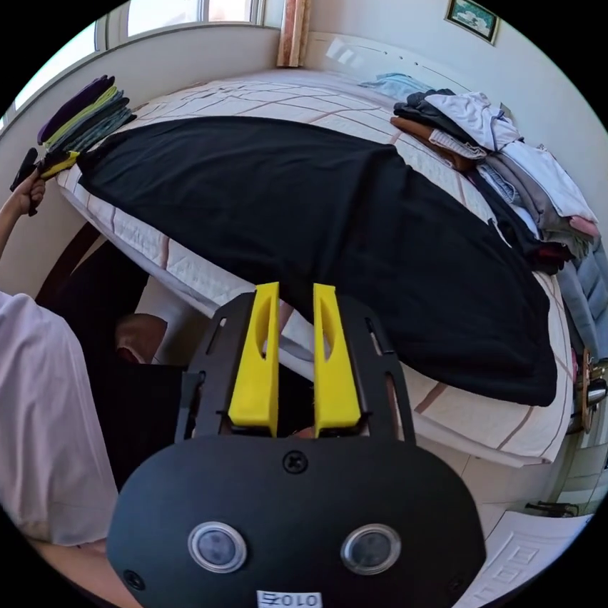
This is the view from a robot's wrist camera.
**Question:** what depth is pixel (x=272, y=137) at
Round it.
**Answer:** That's 32 centimeters.

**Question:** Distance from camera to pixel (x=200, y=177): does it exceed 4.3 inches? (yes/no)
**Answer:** yes

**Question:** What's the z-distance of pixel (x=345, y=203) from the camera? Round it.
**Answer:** 26 centimeters from the camera.

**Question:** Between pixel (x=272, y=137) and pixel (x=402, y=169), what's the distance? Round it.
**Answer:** It comes to 27 centimeters.

